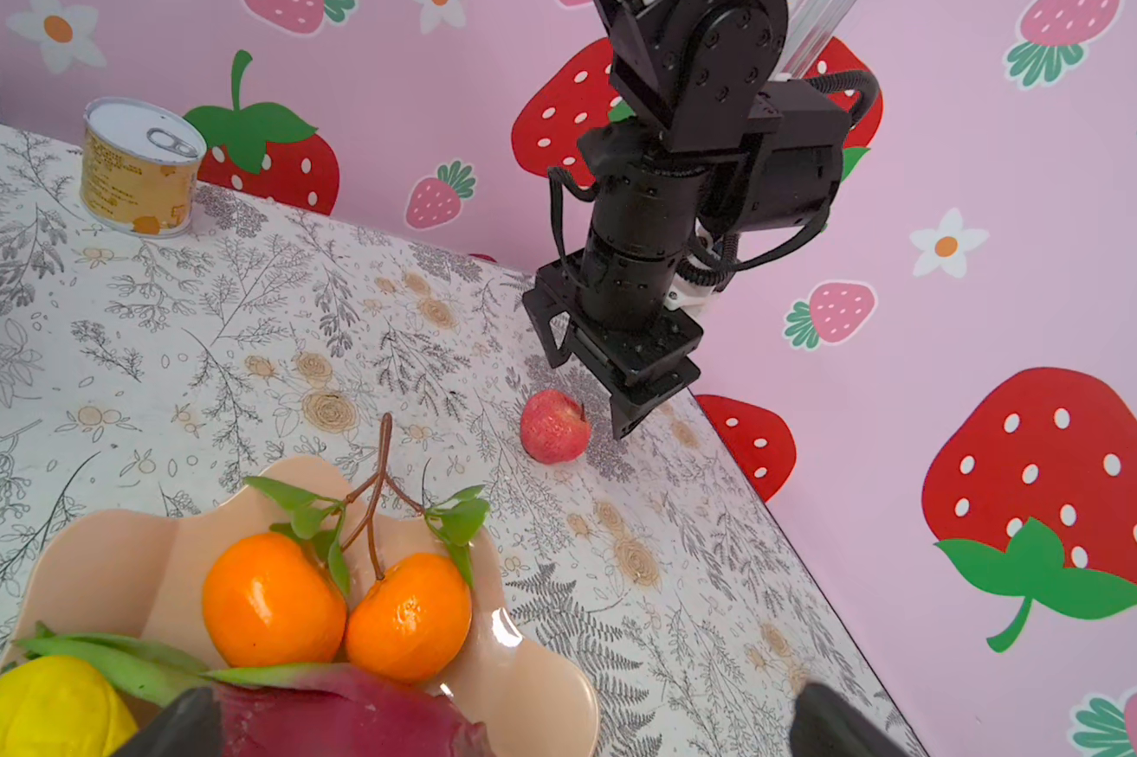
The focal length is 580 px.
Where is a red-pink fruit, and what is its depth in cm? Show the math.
Pixel: (553, 416)
Edge pixels: (520, 426), (590, 426)
Size in the image = 590 − 520 = 70 px
True size ≈ 5.6 cm
Distance = focal length × true size ÷ size in the image = 580 × 5.6 ÷ 70 = 46.4 cm
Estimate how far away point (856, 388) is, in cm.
61.4
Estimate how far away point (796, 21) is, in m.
0.673
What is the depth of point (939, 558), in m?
0.537
